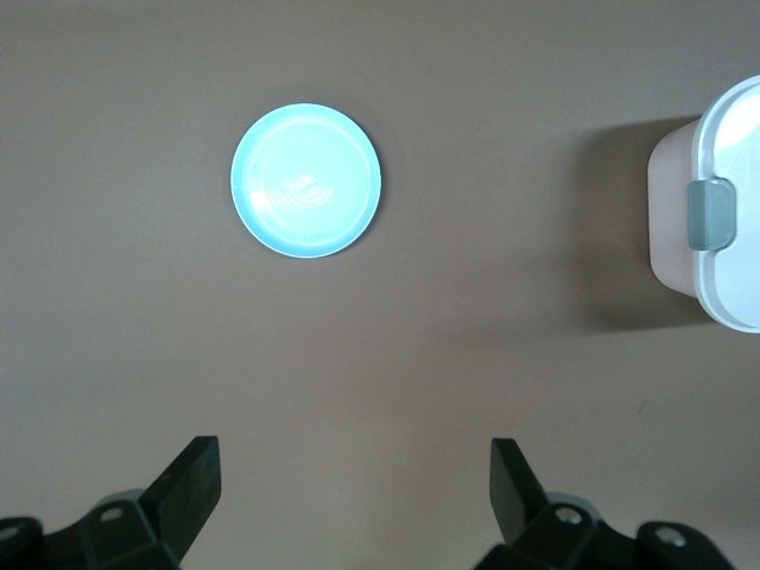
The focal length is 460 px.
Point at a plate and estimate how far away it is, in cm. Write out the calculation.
Position in the image: (304, 178)
Endpoints: (305, 103), (305, 257)
Size in the image = 257 - 103 = 154 px
Physical size ≈ 18.5 cm
Distance = focal length × physical size / size in the image = 460 × 18.5 / 154 = 55.3 cm
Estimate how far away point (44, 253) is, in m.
0.602
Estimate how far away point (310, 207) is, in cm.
57.9
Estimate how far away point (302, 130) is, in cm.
56.4
